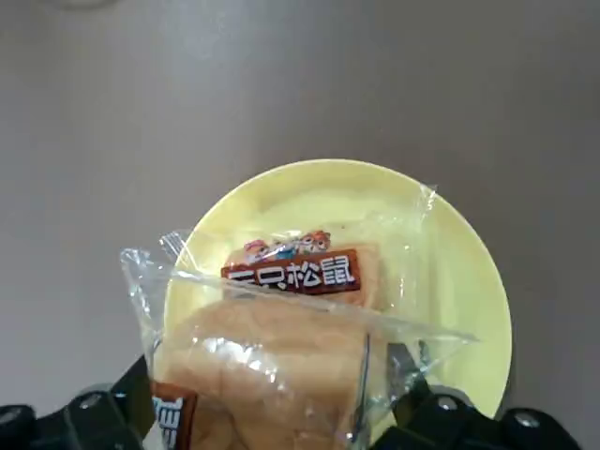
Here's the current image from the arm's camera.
To be in line with the yellow plate seen at column 468, row 310, the fingertips should slide 9.7 cm right.
In the pointing direction, the distance still to close between the jaws and the yellow plate seen at column 468, row 310 is 4.0 cm.
